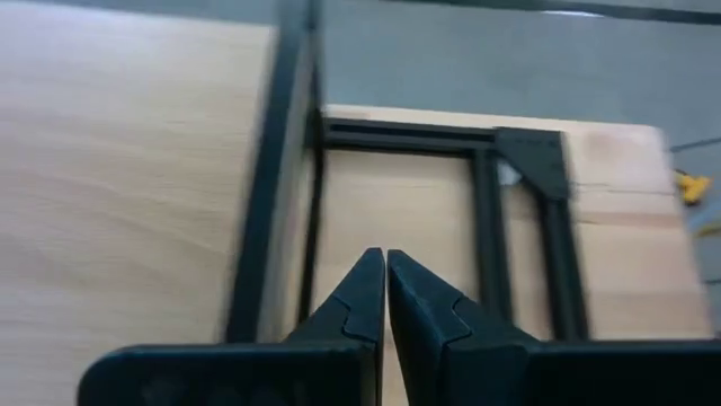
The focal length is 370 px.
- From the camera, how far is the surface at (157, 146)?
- 14.2 centimetres.
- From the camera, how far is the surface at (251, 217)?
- 13.7 centimetres.
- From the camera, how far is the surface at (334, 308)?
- 6.9 centimetres.
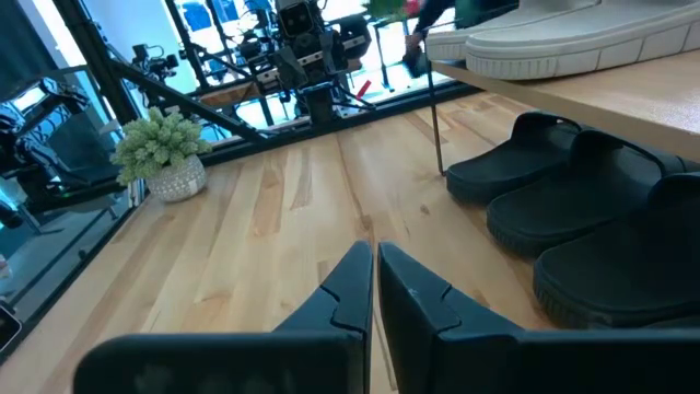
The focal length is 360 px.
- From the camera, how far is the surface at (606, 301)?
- 21.3 centimetres.
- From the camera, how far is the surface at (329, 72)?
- 53.2 centimetres.
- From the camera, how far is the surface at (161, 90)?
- 67.4 centimetres.
